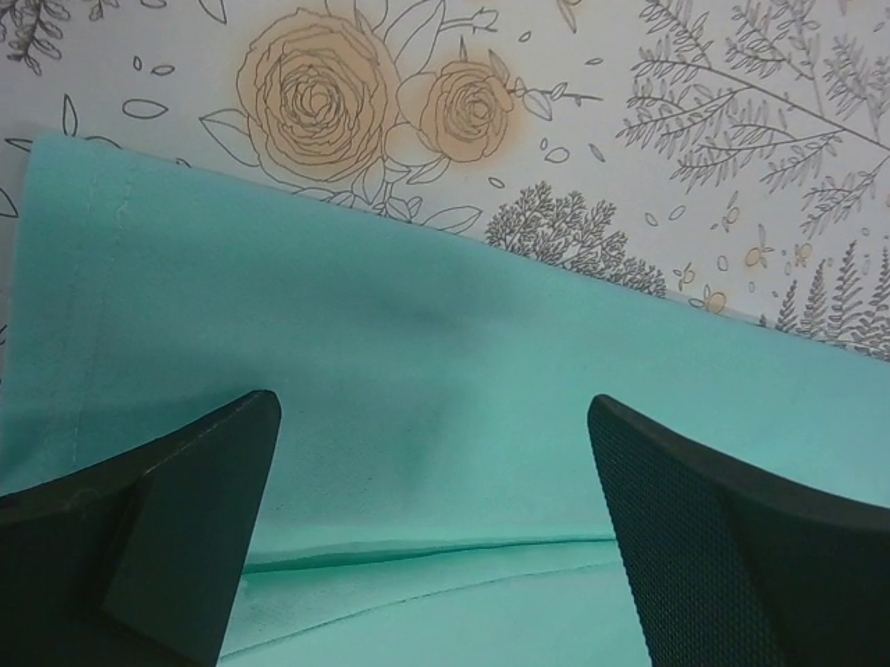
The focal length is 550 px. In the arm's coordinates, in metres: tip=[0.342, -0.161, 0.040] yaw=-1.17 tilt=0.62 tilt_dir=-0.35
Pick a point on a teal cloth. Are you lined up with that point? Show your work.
Teal cloth: at (434, 361)
Going straight down, the gripper lands at: (398, 370)
Gap right in the picture ≈ 0.012 m
Gap up in the picture ≈ -0.001 m
Picture right, in the arm's axes = (cos(yaw), sin(yaw)) = (cos(-1.17), sin(-1.17)) = (0.390, -0.921)
Picture up, in the arm's axes = (-sin(yaw), cos(yaw)) = (0.921, 0.390)
Move = gap right × picture right + gap up × picture up = 0.012 × (0.390, -0.921) + (-0.001) × (0.921, 0.390) = (0.004, -0.011) m
Goal = tip + move = (0.342, -0.161) + (0.004, -0.011) = (0.346, -0.172) m
Length of the move = √(0.004² + (-0.011)²) = 0.012 m
Lined up (within 0.02 m)? 0.012 < 0.02, so yes
